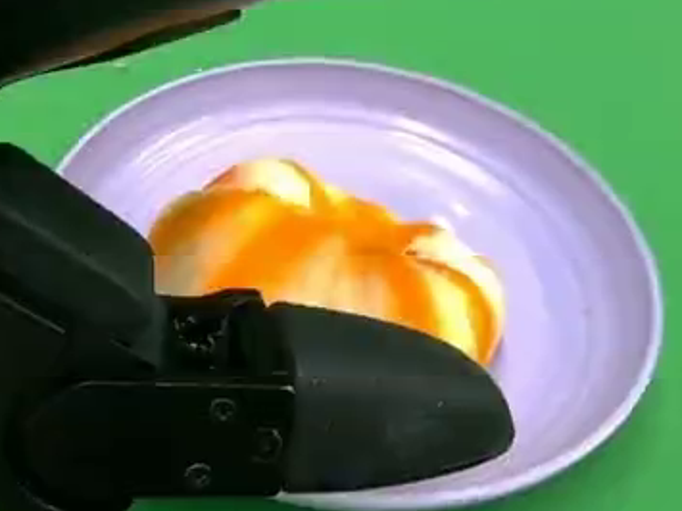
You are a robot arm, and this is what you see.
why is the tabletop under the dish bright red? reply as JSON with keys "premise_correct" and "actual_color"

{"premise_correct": false, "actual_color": "green"}

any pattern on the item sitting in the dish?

It has uneven orange and pale cream stripes.

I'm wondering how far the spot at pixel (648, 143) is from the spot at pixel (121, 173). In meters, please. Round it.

0.25 m.

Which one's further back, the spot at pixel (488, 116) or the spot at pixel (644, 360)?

The spot at pixel (488, 116).

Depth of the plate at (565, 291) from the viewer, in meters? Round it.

0.27 m.

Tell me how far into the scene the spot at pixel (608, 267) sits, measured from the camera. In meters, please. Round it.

0.27 m.

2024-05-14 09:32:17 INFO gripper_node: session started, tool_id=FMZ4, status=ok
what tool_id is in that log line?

The tool_id is FMZ4.

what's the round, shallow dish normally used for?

serving or holding food

